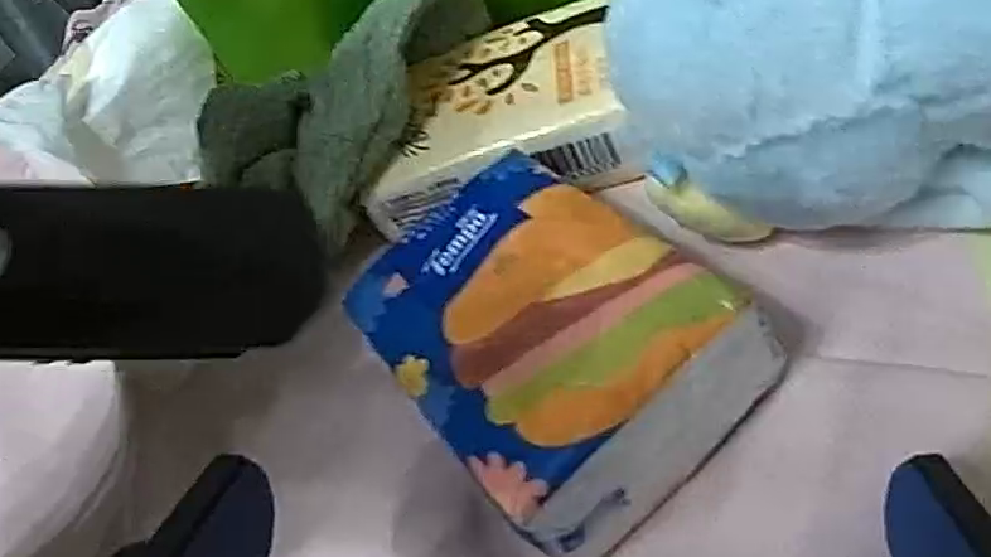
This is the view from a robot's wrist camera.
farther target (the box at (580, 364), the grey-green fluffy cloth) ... grey-green fluffy cloth
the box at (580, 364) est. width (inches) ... 2
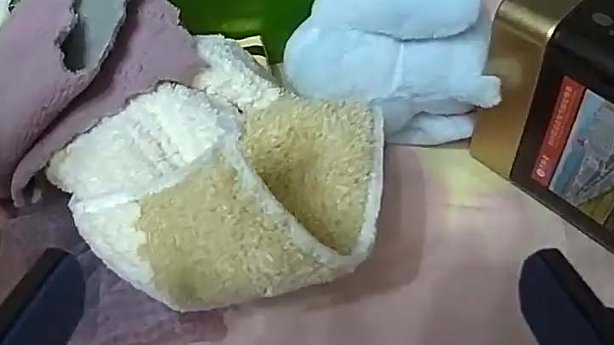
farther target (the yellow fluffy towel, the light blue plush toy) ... light blue plush toy
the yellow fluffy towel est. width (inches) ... 4
